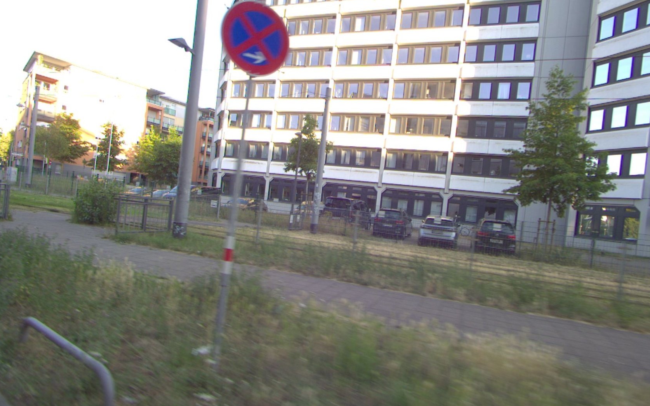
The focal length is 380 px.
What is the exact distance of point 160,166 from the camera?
156ft

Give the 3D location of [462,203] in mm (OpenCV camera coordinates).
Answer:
(12066, 34, 33698)

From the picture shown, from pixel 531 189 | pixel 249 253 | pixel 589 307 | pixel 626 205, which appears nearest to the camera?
pixel 589 307

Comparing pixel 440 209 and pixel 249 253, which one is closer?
pixel 249 253

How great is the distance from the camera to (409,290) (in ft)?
22.0

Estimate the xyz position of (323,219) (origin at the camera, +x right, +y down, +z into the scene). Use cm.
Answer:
(-8, 84, 2069)

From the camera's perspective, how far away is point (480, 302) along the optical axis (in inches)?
251

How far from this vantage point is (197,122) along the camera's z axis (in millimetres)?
9612

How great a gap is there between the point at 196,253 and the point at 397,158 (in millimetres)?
29571

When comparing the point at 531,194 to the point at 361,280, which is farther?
the point at 531,194

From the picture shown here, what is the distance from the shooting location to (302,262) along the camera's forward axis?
751cm

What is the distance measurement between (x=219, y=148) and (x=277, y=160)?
9.12 metres

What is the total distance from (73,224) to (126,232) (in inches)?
71.4

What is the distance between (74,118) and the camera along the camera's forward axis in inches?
2240

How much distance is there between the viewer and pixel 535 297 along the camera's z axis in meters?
6.55

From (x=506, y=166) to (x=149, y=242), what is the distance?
30961 millimetres

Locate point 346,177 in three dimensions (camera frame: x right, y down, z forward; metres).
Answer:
(2.07, -2.38, 37.06)

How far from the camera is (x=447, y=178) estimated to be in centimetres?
3394

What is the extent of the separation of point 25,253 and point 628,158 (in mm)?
31544

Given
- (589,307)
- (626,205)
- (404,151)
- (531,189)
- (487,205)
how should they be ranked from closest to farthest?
(589,307)
(531,189)
(626,205)
(487,205)
(404,151)

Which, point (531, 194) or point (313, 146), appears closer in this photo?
point (531, 194)

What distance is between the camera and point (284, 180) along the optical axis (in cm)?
3988

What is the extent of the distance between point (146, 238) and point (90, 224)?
371 cm
